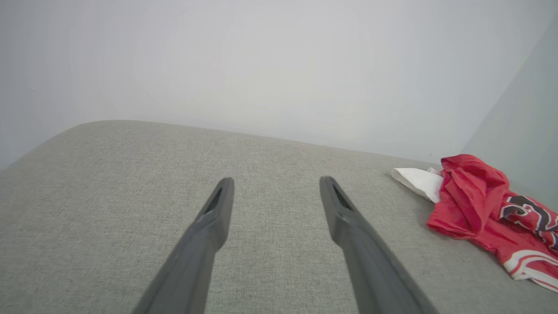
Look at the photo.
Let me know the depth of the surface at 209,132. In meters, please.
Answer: 0.40
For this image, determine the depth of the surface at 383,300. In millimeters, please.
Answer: 53
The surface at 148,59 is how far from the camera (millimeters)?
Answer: 444
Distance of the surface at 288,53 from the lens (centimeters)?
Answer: 48
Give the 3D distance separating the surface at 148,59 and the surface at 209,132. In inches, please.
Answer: 9
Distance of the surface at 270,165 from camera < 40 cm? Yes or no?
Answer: yes
